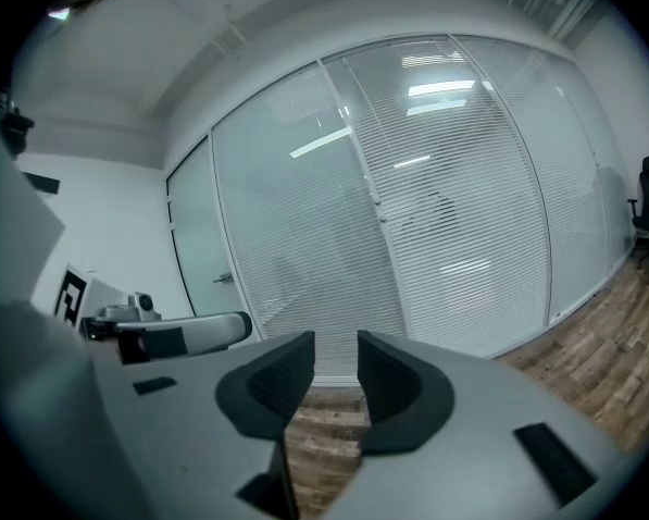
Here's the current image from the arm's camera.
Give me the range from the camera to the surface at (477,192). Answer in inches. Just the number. 29.2
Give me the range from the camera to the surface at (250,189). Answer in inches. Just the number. 48.7
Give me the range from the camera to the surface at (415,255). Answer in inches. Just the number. 36.6
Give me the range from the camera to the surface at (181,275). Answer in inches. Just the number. 71.6
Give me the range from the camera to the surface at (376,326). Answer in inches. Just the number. 41.9
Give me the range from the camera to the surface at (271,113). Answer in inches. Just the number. 43.1
